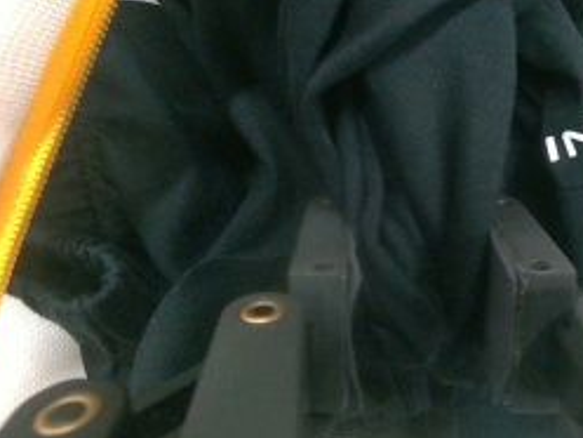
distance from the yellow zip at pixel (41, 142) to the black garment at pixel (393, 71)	6 cm
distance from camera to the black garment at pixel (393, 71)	8 cm
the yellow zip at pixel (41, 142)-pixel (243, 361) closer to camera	Pixel (243, 361)
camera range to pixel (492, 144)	8 cm
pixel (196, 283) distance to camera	10 cm
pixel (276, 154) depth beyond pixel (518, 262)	3 cm
